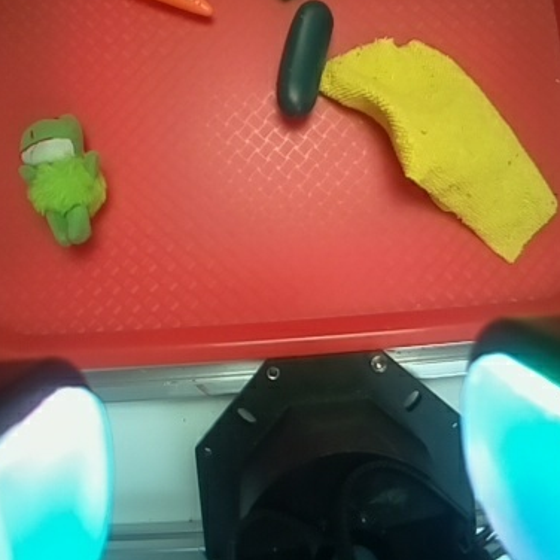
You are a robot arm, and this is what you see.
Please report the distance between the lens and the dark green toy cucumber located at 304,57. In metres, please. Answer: ~0.275 metres
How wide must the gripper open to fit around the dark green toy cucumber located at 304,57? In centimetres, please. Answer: ~2.5 centimetres
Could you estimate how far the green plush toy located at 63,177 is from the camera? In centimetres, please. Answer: ~25.9 centimetres
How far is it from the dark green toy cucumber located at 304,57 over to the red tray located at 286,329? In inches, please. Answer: ~6.0 inches
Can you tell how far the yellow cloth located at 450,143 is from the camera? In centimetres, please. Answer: ~26.5 centimetres
